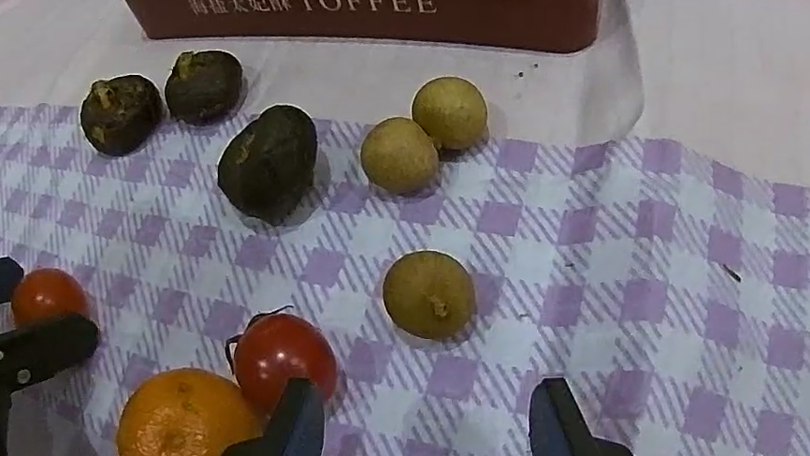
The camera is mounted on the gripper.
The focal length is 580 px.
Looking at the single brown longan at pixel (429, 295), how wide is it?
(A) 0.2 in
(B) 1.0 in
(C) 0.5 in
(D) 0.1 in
(B)
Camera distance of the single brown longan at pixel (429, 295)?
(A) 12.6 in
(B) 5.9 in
(B)
